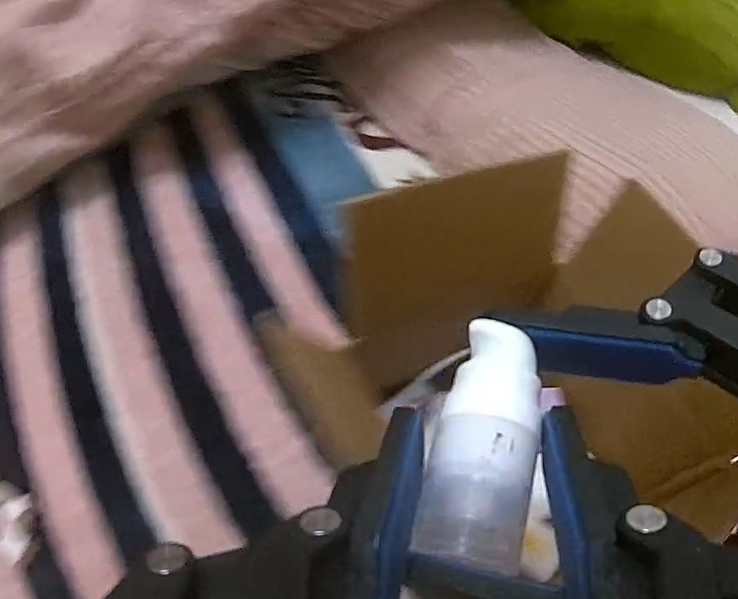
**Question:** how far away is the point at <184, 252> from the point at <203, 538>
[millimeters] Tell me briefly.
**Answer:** Best guess: 207mm.

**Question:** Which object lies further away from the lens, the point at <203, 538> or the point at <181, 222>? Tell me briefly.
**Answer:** Looks like the point at <181, 222>.

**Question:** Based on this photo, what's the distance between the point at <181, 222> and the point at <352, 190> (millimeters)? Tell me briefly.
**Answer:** 149mm or so.

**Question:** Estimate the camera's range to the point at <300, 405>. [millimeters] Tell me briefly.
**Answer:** Its depth is about 325mm.

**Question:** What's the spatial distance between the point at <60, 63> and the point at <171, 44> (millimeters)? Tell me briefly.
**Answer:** I'd say 91mm.

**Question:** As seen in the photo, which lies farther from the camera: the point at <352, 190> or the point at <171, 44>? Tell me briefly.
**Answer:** The point at <352, 190> is more distant.

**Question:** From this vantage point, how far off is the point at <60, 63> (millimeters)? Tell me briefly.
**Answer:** 315mm.

